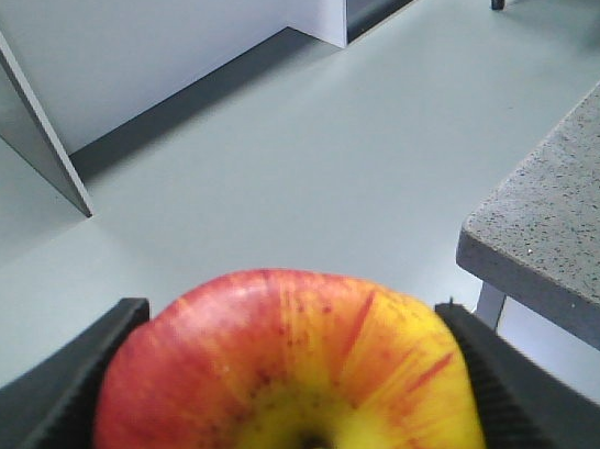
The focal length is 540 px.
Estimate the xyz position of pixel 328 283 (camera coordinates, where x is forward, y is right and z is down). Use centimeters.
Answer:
(9.7, 0.5, 1.1)

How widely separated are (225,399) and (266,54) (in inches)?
86.60

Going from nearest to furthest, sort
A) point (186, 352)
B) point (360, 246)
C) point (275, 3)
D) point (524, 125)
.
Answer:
point (186, 352) < point (360, 246) < point (524, 125) < point (275, 3)

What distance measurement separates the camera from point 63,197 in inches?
66.71

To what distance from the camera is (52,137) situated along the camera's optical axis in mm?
1423

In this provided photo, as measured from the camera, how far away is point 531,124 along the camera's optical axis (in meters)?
1.717

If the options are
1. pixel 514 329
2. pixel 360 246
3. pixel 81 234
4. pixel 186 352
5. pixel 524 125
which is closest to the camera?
pixel 186 352

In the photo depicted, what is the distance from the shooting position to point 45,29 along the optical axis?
1.566 m

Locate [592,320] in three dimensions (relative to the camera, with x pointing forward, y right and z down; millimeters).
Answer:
(341, 180, 59)

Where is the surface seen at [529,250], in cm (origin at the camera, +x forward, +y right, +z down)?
(36.4, 15.2, 1.7)

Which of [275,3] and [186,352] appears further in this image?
[275,3]

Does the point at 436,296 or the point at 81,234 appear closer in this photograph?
the point at 436,296

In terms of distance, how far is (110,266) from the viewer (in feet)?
4.888

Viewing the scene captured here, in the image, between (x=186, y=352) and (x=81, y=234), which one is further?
(x=81, y=234)

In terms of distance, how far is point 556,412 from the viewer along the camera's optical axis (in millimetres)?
76

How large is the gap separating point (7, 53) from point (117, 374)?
138.7 cm

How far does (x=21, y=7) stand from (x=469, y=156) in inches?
53.26

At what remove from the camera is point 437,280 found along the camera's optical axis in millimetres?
1360

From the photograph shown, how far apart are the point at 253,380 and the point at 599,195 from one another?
0.379 m

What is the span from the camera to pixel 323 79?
199.5 cm

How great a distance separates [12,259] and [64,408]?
1664 millimetres

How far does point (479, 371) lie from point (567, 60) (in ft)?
7.017

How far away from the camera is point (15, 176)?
178.7 cm
